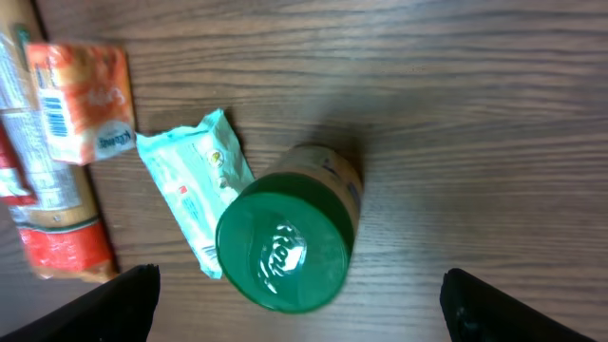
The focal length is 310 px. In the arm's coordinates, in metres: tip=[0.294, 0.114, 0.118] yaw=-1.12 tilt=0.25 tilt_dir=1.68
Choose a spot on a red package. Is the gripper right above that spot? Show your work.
Red package: at (15, 193)
Spot straight below the gripper: (323, 222)
Gap right in the image: about -0.256 m
Gap up in the image: about -0.036 m (measured in the arm's xy plane; from this camera angle, the point appears above the landing spot)
Image right, in the arm's axes = (cos(yaw), sin(yaw)) = (cos(-1.12), sin(-1.12)) = (0.436, -0.900)
Image up, in the arm's axes = (-sin(yaw), cos(yaw)) = (0.900, 0.436)
Move = gap right * image right + gap up * image up = -0.256 * (0.436, -0.900) + (-0.036) * (0.900, 0.436) = (-0.144, 0.215) m
New position = tip + move = (0.294, 0.114) + (-0.144, 0.215) = (0.150, 0.329) m
Distance to move = sqrt((-0.144)^2 + 0.215^2) = 0.259 m
Lined up (within 0.02 m)? 0.259 >= 0.02, so no
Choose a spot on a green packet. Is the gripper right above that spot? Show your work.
Green packet: at (193, 158)
Spot straight below the gripper: (323, 222)
Gap right in the image: about -0.098 m
Gap up in the image: about 0.003 m
Image right, in the arm's axes = (cos(yaw), sin(yaw)) = (cos(-1.12), sin(-1.12)) = (0.436, -0.900)
Image up, in the arm's axes = (-sin(yaw), cos(yaw)) = (0.900, 0.436)
Move = gap right * image right + gap up * image up = -0.098 * (0.436, -0.900) + 0.003 * (0.900, 0.436) = (-0.040, 0.090) m
New position = tip + move = (0.294, 0.114) + (-0.040, 0.090) = (0.254, 0.204) m
Distance to move = sqrt((-0.040)^2 + 0.090^2) = 0.098 m
Lined up (within 0.02 m)? 0.098 >= 0.02, so no
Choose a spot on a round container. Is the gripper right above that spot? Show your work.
Round container: at (288, 223)
Spot straight below the gripper: (323, 222)
Gap right in the image: about -0.016 m
Gap up in the image: about -0.002 m
Image right, in the arm's axes = (cos(yaw), sin(yaw)) = (cos(-1.12), sin(-1.12)) = (0.436, -0.900)
Image up, in the arm's axes = (-sin(yaw), cos(yaw)) = (0.900, 0.436)
Move = gap right * image right + gap up * image up = -0.016 * (0.436, -0.900) + (-0.002) * (0.900, 0.436) = (-0.009, 0.014) m
New position = tip + move = (0.294, 0.114) + (-0.009, 0.014) = (0.285, 0.128) m
Distance to move = sqrt((-0.009)^2 + 0.014^2) = 0.017 m
Lined up (within 0.02 m)? 0.017 < 0.02, so yes
